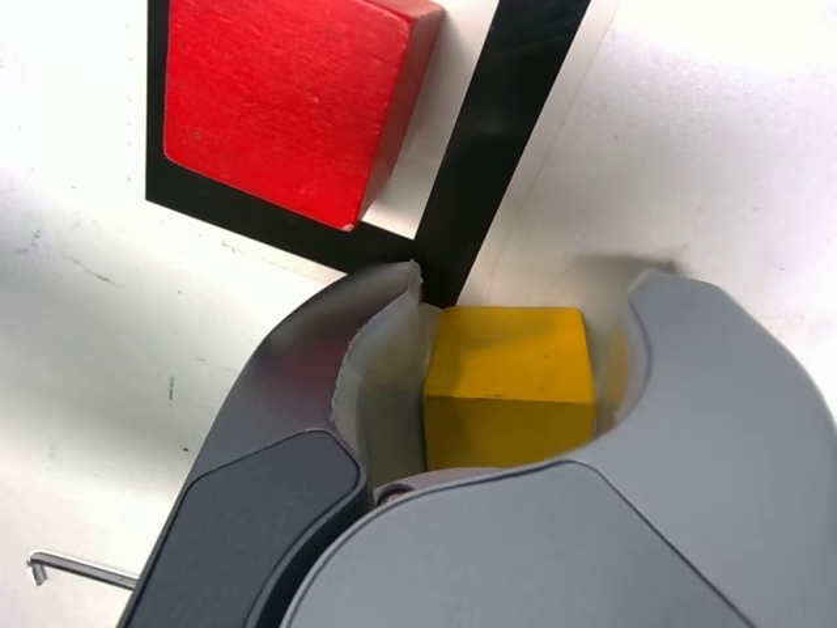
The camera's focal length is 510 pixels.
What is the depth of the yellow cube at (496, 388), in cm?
11.8
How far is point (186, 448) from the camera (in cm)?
21.0
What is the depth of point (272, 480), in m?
0.070
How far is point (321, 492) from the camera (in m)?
0.068
